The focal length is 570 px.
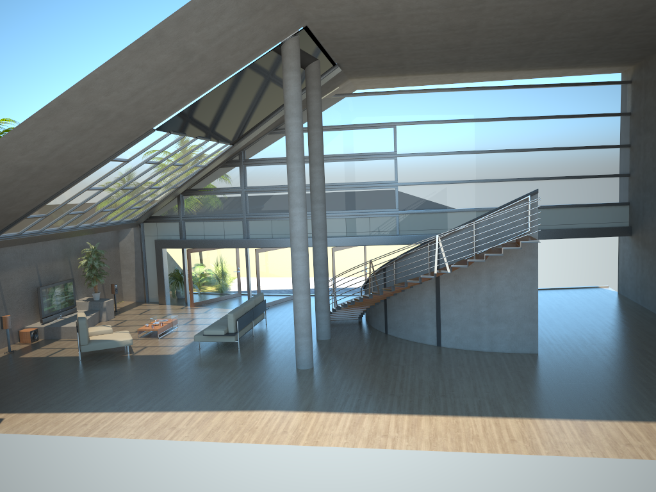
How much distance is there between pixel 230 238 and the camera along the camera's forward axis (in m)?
18.9

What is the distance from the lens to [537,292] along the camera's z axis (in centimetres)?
1247

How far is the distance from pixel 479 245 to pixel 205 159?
27.8 ft

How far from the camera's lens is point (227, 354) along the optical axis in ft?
44.3

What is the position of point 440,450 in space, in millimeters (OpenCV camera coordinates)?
(1629, 2965, 8230)

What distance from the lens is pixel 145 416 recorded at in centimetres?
992

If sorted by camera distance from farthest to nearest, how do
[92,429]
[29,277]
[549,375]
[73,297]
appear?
[73,297] → [29,277] → [549,375] → [92,429]

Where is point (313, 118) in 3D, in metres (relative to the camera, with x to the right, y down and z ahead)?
(-0.35, -3.12, 13.88)

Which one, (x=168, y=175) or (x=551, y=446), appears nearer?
(x=551, y=446)

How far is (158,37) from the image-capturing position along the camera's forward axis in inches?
339

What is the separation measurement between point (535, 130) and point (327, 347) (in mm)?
9571

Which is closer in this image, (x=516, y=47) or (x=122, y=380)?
(x=122, y=380)

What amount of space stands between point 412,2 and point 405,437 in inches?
296

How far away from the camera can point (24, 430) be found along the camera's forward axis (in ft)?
31.3

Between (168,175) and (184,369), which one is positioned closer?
(184,369)

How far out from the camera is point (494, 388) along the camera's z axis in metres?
10.6

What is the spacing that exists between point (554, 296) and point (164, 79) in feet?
46.3

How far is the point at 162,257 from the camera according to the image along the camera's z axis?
1963cm

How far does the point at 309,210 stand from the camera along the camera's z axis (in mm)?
18236

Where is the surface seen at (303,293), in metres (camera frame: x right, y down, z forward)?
(-0.51, 1.01, 12.01)

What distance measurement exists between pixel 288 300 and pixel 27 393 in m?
9.61

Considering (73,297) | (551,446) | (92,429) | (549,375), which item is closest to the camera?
(551,446)

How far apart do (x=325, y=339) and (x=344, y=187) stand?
5486mm
